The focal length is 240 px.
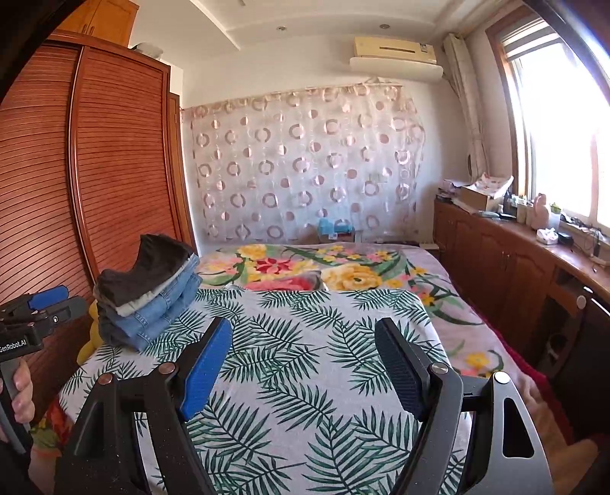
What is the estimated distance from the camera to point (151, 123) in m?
0.98

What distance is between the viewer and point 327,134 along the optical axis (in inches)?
74.69

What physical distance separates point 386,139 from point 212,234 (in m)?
1.93

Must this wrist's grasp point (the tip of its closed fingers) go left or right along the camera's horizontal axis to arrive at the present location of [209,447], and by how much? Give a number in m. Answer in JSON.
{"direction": "left", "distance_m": 0.116}

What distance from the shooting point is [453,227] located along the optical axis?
1.68 meters

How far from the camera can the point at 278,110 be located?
1.85 m

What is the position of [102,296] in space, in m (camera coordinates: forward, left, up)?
(0.310, 0.356, -0.062)

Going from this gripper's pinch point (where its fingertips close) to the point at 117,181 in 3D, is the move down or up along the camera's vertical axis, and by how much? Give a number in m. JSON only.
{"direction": "up", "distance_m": 0.410}

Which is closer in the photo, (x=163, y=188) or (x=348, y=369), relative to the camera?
(x=348, y=369)

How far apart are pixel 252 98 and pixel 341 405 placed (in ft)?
7.78

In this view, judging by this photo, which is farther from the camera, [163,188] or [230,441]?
[163,188]

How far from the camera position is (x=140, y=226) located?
1.00 m

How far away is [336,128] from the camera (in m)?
1.87

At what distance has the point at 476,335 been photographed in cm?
67.0

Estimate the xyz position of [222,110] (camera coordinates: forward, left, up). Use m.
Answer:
(1.883, 0.783, 1.463)

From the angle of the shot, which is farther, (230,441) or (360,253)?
(360,253)

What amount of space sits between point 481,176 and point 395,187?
0.82m

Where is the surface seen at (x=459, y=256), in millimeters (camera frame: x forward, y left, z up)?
(1599, -1229, 42)

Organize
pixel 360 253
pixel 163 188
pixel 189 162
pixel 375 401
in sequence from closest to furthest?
pixel 375 401 → pixel 163 188 → pixel 360 253 → pixel 189 162

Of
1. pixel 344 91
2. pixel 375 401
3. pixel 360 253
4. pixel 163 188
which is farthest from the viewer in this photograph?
pixel 344 91

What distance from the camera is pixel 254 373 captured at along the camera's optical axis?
34.1 cm

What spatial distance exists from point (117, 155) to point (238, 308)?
98.4cm

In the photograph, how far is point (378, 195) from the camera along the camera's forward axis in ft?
6.68

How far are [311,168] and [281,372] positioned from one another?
1.97 metres

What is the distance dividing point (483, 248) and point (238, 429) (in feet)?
5.54

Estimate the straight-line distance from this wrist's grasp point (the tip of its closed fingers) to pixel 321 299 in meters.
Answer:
0.43

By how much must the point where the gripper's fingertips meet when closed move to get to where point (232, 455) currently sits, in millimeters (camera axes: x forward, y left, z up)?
(73, 84, -190)
